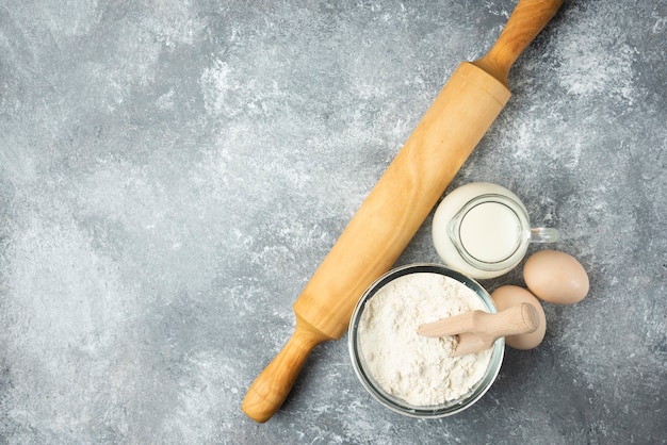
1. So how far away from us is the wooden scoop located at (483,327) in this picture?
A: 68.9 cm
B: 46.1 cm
A
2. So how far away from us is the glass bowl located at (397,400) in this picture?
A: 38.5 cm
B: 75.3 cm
B
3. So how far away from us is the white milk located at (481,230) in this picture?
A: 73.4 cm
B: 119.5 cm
A
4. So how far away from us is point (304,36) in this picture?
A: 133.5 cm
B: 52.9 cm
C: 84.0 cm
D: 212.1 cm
C
